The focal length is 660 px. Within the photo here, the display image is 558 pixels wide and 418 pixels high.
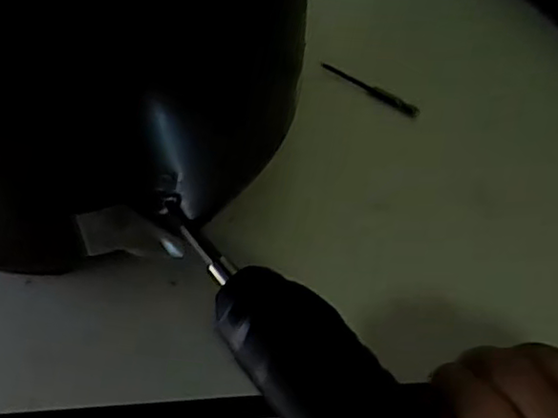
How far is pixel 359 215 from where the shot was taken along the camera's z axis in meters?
0.366

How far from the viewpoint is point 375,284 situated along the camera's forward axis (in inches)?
13.12

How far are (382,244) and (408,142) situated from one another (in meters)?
0.079

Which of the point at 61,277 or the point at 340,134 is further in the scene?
the point at 340,134

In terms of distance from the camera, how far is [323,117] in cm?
40.6

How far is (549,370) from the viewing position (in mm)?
238

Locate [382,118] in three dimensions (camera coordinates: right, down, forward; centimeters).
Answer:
(6.4, -5.6, 41.1)

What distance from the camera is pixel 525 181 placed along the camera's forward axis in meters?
0.388

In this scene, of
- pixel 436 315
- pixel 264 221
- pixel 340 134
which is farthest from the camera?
pixel 340 134

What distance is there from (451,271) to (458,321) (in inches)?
1.32

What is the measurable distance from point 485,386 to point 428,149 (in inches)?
7.42

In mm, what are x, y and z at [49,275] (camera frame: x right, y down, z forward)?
(-118, 34, 337)

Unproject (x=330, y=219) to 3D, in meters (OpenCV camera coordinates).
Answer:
(0.028, 0.006, 0.363)

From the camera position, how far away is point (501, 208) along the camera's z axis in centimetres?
37.4

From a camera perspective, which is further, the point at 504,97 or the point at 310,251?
the point at 504,97

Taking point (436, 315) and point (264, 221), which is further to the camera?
point (264, 221)

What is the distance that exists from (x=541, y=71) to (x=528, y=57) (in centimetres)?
1.3

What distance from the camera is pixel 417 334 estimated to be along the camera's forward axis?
0.309m

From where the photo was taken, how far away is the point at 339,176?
1.253 feet

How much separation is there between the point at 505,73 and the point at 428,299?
0.619 feet

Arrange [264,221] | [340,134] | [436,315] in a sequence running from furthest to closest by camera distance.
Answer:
[340,134] → [264,221] → [436,315]

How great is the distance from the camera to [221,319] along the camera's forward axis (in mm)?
259

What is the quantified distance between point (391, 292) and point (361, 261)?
2.4 centimetres
